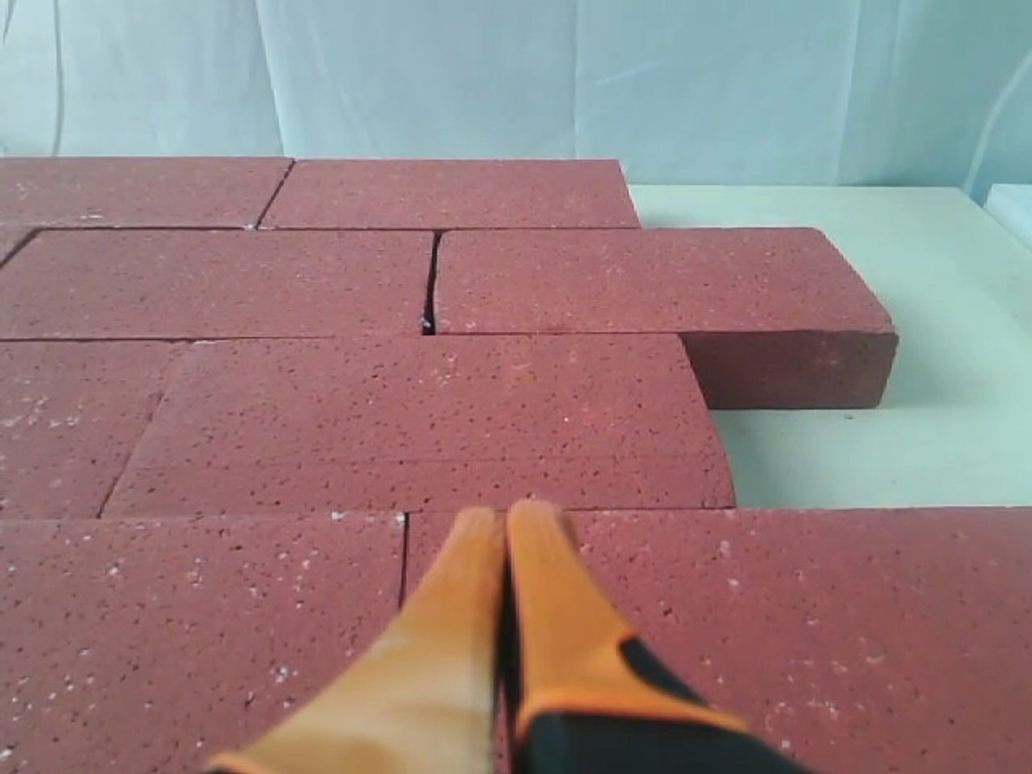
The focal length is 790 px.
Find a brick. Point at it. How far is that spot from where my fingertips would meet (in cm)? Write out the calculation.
Where the fingertips would meet: at (509, 564), depth ≈ 12.0 cm
Brick: at (782, 329), depth ≈ 39.4 cm
Ahead = object depth - fingertip depth = 39.4 - 12.0 = 27.4 cm
Right of the fingertips ≈ 13.4 cm
Down from the fingertips ≈ -4.3 cm
Total distance = √(ahead² + right² + down²) = √(27.4² + 13.4² + (-4.3)²) = 30.8 cm
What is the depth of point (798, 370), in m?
0.408
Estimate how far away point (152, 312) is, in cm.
40.8
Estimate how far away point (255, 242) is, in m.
0.472
